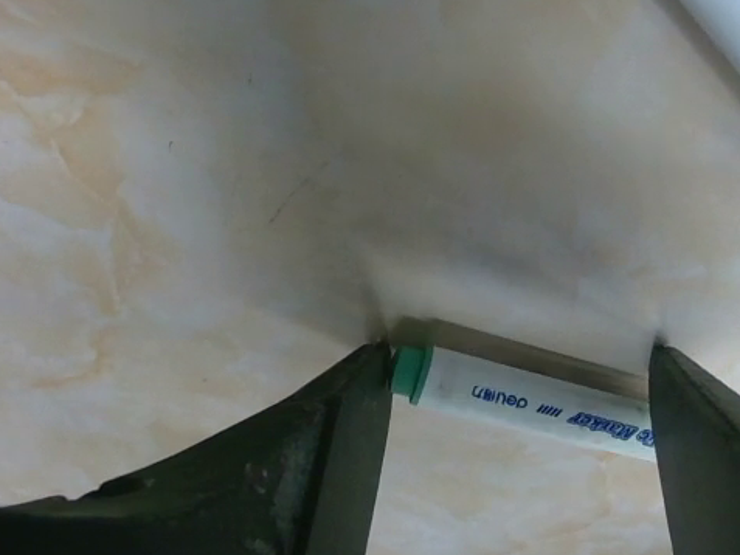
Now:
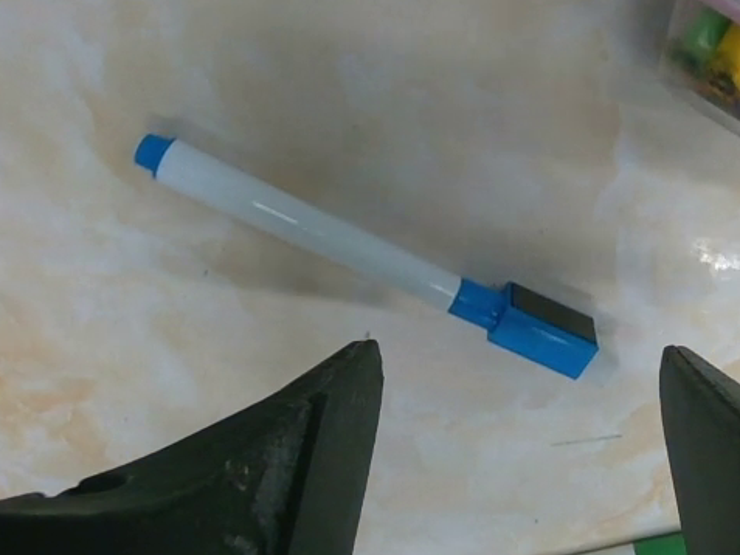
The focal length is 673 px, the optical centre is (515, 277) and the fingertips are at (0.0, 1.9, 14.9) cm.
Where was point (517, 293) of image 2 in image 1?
out of view
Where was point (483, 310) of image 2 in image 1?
out of view
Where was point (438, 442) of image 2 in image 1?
[609, 289]
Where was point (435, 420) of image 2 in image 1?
[622, 260]
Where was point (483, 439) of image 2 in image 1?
[668, 297]
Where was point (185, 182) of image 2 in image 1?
out of view
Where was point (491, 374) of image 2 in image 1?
[736, 215]
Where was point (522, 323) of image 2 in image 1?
out of view
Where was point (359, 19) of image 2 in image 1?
out of view
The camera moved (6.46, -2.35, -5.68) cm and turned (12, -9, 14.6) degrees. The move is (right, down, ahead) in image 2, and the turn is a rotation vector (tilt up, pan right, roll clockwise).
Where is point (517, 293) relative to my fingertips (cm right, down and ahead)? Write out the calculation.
Match in image 1: out of view, so can't triangulate
Estimated depth: about 15.6 cm
Right of the camera = (x - centre x) * depth / focal length = (517 - 515) * 15.6 / 673 = 0.0 cm
Down from the camera = (y - centre y) * depth / focal length = (293 - 277) * 15.6 / 673 = 0.4 cm
From the fingertips = (right, down, depth) - fingertips = (0.0, 0.4, 15.6) - (0.0, 1.9, 14.9) = (0.0, -1.5, 0.7) cm
Between the fingers? no
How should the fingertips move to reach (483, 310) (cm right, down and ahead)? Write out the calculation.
Match in image 1: out of view, so can't triangulate
Estimated depth: about 15.3 cm
Right of the camera = (x - centre x) * depth / focal length = (483 - 515) * 15.3 / 673 = -0.7 cm
Down from the camera = (y - centre y) * depth / focal length = (310 - 277) * 15.3 / 673 = 0.8 cm
From the fingertips = (right, down, depth) - fingertips = (-0.7, 0.8, 15.3) - (0.0, 1.9, 14.9) = (-0.7, -1.1, 0.4) cm
Between the fingers? maybe
